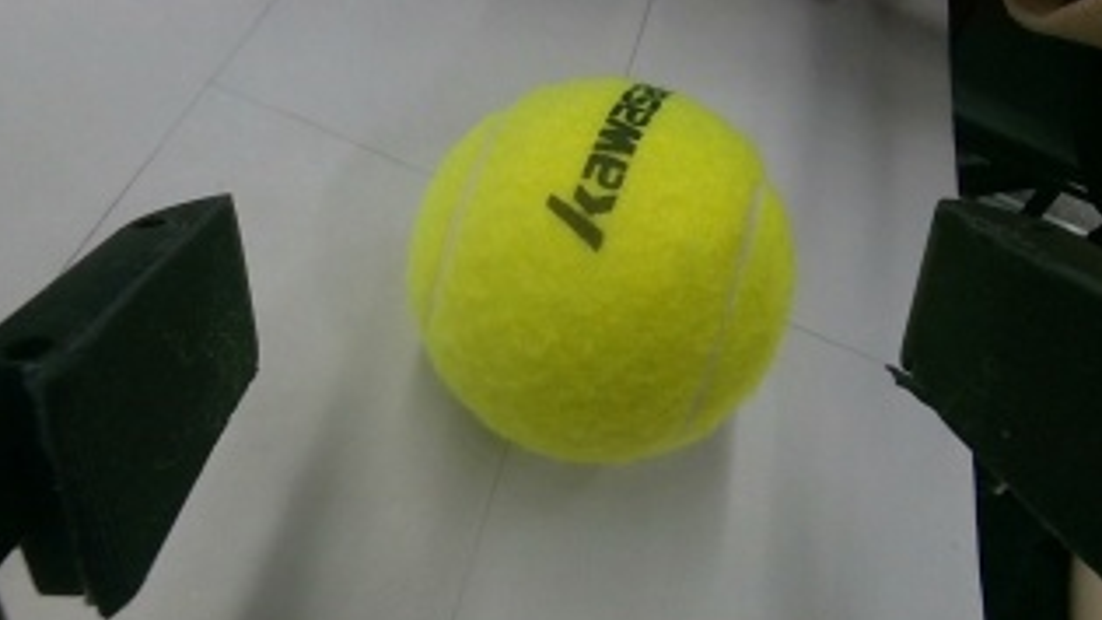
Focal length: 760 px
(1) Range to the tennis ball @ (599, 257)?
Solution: about 10.5 centimetres
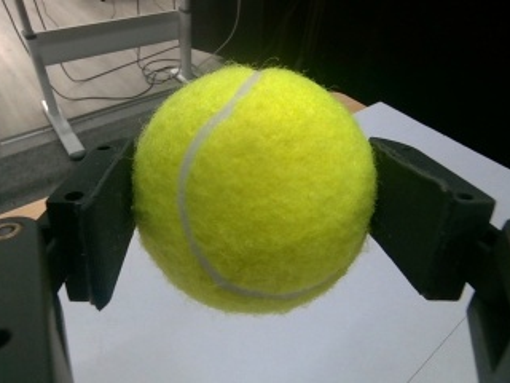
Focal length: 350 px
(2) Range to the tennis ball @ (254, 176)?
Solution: about 8.4 centimetres
